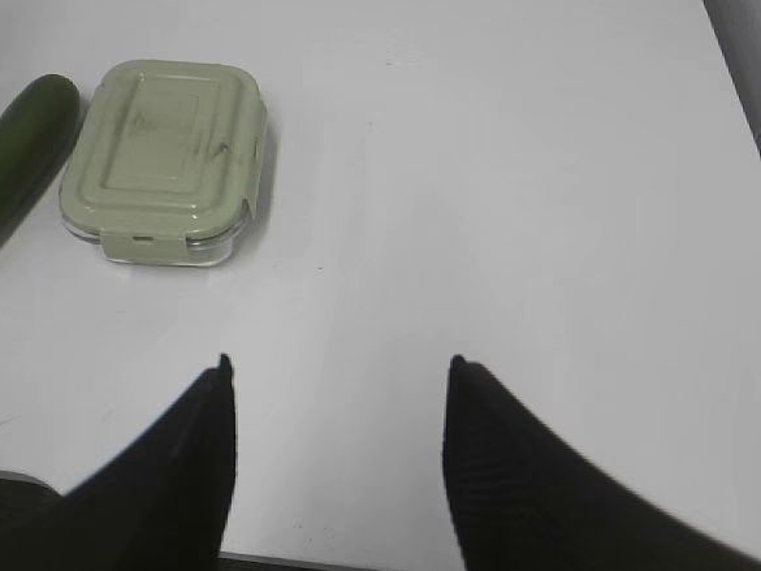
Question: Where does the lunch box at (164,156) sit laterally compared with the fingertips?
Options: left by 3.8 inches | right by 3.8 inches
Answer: left by 3.8 inches

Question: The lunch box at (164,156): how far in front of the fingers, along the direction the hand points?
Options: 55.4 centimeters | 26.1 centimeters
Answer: 26.1 centimeters

